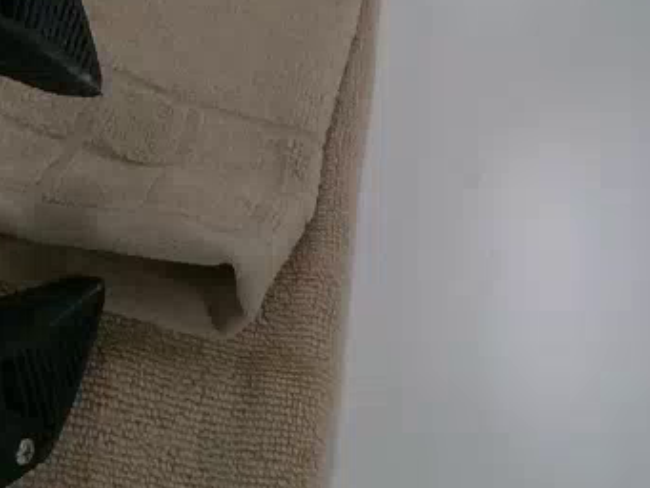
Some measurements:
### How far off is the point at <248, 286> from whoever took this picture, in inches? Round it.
8 inches

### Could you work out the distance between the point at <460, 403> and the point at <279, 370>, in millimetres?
71 millimetres

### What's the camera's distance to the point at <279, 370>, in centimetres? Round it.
22 centimetres

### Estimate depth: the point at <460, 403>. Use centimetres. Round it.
26 centimetres

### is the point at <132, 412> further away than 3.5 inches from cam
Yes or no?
yes

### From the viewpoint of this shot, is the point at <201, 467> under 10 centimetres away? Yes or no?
no

